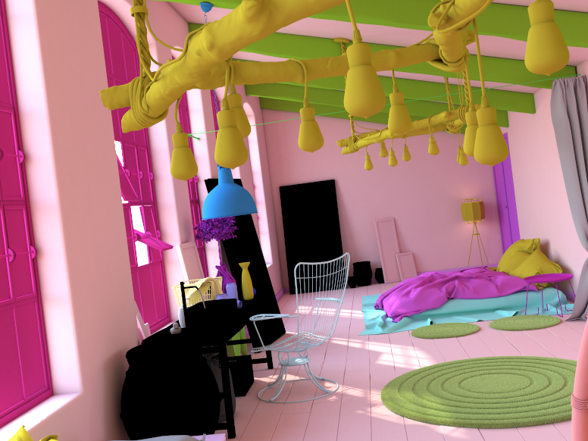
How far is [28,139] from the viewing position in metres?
4.21

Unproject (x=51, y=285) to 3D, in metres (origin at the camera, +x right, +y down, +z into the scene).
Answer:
(-1.52, 0.41, 4.22)

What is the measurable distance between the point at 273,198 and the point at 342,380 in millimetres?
7777

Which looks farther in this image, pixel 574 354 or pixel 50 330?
pixel 574 354

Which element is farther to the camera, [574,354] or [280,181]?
[280,181]

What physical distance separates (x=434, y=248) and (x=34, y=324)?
1046 cm

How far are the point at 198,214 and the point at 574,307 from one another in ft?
15.2

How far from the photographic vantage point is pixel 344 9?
19.8 feet

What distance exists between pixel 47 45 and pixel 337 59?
2421 mm

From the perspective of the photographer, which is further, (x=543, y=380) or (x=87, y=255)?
(x=543, y=380)

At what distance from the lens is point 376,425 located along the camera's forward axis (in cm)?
506

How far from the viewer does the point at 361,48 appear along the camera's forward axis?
1591 mm

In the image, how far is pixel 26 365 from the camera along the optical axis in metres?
4.00

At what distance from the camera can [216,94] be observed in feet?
34.1

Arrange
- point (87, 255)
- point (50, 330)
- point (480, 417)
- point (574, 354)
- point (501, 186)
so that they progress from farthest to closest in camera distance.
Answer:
point (501, 186) > point (574, 354) > point (480, 417) > point (87, 255) > point (50, 330)

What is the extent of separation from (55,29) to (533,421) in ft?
13.7

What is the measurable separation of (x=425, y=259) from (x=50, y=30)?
10.4 meters

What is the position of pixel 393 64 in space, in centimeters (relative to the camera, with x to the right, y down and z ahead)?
(41, -64, 273)

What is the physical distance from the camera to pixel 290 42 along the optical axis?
319 inches

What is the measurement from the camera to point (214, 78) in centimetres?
256

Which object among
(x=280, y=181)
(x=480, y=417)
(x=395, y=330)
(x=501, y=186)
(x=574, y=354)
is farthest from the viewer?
(x=280, y=181)

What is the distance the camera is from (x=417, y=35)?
738 cm

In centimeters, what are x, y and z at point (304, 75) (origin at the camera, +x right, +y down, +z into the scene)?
(4, -57, 263)
